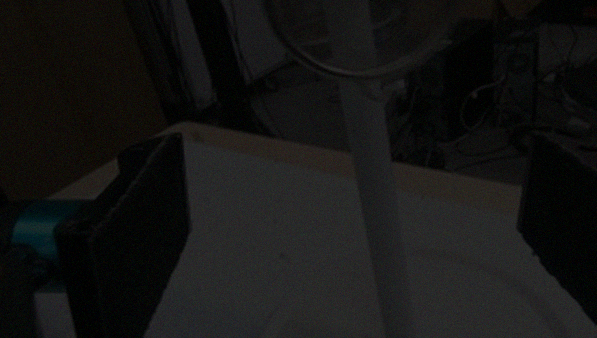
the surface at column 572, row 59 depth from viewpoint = 6.6 feet
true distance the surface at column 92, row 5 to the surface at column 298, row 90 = 3.9 feet
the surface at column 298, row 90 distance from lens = 8.8 feet
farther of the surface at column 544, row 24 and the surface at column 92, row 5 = The surface at column 544, row 24
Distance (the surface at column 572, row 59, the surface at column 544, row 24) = 1.9 feet
